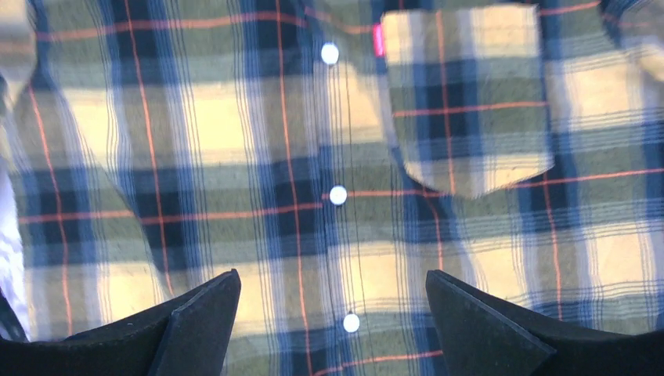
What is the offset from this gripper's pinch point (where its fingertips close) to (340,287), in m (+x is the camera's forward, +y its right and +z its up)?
(0.119, 0.004, -0.038)

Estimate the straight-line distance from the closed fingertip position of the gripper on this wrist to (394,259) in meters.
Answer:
0.126

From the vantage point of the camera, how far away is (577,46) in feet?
0.856

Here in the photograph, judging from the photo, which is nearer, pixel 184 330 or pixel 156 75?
pixel 184 330

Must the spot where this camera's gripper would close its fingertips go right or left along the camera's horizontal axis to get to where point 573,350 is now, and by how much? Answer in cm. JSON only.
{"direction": "right", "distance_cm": 4.3}

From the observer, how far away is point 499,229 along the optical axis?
0.867 feet

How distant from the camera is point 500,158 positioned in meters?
0.262

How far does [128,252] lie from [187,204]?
6.1 cm

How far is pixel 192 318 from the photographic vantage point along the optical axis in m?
0.097

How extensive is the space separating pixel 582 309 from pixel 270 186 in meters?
0.263

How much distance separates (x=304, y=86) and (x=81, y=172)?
18.7cm

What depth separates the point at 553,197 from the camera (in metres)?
0.262

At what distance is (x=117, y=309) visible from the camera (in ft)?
0.875

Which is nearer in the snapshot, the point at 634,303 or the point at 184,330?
the point at 184,330

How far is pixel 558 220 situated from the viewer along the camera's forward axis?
0.863ft

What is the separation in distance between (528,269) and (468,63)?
16.6 centimetres

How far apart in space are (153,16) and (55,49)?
8.0 cm

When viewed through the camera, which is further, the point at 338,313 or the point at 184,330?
the point at 338,313

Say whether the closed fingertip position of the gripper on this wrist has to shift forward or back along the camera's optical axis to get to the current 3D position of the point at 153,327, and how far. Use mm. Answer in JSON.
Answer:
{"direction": "back", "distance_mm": 68}

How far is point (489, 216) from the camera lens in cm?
26.4

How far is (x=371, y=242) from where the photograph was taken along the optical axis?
0.262 m

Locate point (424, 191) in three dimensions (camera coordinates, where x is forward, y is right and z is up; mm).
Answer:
(262, 67, 1)

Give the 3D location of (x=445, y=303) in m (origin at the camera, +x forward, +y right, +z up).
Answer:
(0.123, 0.039, -0.040)

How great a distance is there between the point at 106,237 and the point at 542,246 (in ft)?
1.124

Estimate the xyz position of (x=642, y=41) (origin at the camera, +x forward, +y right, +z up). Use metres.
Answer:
(0.259, 0.235, 0.116)
